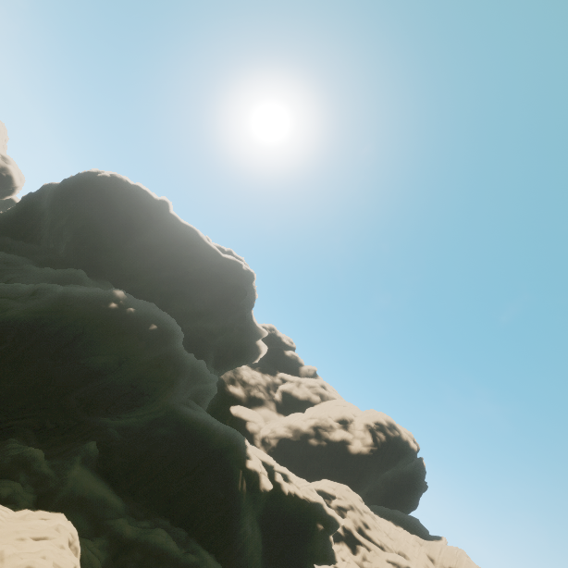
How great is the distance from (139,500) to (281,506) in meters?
17.7

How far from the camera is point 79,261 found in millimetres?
43157

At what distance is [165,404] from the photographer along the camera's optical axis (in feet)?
104

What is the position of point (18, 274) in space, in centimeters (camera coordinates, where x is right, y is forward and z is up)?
(-3220, 3573, 118)

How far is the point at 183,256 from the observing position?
48.9 meters

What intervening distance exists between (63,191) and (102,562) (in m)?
49.1

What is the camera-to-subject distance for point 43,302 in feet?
83.5

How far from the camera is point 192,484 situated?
1149 inches

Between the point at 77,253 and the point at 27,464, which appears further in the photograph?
the point at 77,253

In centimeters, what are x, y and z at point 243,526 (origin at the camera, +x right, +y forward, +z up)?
(-390, 2857, -2331)

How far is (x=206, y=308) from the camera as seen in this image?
2078 inches

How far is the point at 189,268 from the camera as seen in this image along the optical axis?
4912cm

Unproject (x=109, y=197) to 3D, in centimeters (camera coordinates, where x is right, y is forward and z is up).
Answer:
(-2812, 4750, 1393)

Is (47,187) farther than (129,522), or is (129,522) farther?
(47,187)

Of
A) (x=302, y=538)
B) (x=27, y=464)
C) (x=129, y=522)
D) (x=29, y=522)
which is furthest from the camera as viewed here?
(x=302, y=538)

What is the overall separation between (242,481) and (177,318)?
26.7 meters

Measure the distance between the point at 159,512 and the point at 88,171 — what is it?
49538 millimetres

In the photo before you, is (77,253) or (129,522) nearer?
(129,522)

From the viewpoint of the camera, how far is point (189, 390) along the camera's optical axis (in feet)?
122

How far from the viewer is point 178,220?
168ft

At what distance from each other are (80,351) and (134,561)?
16.1 metres

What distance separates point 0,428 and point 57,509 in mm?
11860

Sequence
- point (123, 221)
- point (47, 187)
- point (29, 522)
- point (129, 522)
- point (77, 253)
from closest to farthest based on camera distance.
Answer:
point (29, 522) < point (129, 522) < point (77, 253) < point (123, 221) < point (47, 187)
